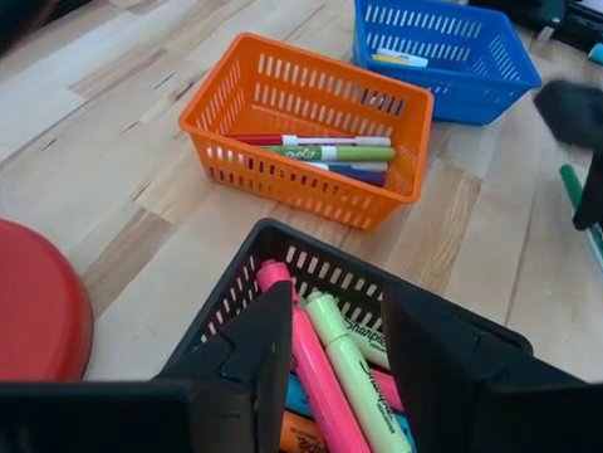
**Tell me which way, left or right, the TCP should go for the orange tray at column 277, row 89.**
left

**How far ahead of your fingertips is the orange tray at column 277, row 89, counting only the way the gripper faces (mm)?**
251

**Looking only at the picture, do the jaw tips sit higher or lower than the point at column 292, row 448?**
higher

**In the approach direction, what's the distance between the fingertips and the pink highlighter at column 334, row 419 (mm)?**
49

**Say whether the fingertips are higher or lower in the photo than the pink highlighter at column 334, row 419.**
higher

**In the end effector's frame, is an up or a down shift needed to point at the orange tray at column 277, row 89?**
up

